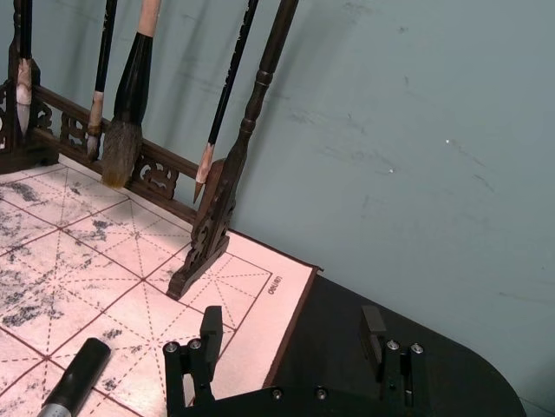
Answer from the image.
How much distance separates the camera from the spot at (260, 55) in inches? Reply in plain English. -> Measured from the camera, the spot at (260, 55) is 14.5 inches away.
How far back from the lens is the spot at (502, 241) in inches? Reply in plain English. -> The z-distance from the camera to the spot at (502, 241) is 14.4 inches.
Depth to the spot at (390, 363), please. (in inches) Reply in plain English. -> The camera sees the spot at (390, 363) at a depth of 5.1 inches.
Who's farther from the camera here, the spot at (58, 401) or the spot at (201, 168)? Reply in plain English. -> In this photo, of the spot at (58, 401) and the spot at (201, 168), the more distant one is the spot at (201, 168).
